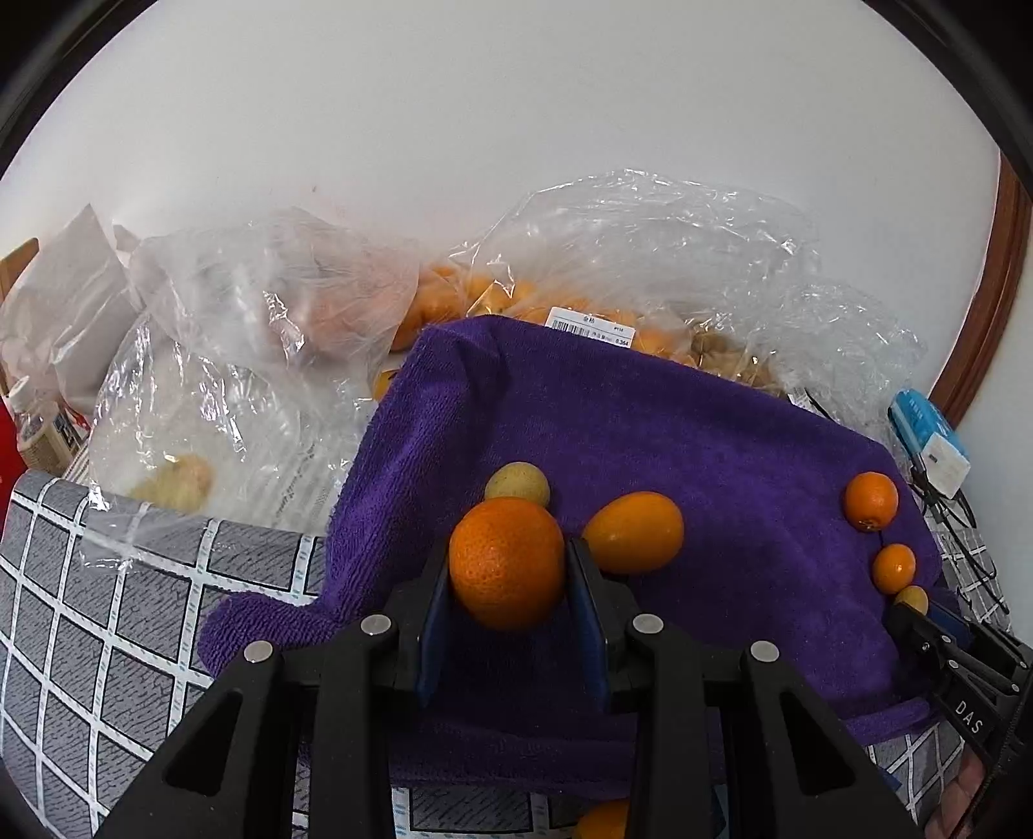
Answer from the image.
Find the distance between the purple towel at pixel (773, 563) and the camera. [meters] About 0.160 meters.
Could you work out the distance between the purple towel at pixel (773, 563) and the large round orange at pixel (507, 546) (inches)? Straight line: 5.8 inches.
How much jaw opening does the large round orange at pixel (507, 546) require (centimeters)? Around 3.0 centimeters, I'd say.
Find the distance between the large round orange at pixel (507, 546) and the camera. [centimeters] It's 10.0 centimeters away.
